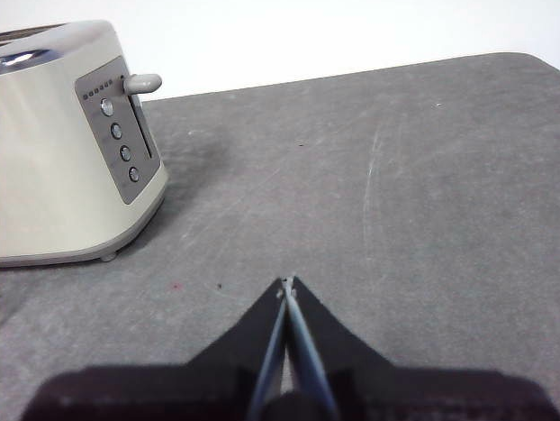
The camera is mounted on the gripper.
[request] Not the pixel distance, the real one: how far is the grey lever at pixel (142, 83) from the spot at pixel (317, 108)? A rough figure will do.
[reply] Roughly 32 centimeters in a straight line.
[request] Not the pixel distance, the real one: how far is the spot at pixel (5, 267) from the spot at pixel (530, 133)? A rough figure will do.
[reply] Roughly 54 centimeters in a straight line.
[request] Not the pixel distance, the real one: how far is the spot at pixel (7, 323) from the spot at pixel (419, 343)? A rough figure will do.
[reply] Roughly 31 centimeters in a straight line.
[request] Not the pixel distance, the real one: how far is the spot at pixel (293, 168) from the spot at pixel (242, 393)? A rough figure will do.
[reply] Roughly 41 centimeters in a straight line.
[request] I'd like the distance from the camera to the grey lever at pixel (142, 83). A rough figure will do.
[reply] 35 centimeters from the camera.
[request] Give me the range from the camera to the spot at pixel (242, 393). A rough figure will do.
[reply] Somewhere near 6 centimeters.
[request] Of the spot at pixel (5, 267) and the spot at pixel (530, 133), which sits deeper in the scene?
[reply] I'd go with the spot at pixel (530, 133).
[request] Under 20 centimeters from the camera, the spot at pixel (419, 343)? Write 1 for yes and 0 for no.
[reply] 0
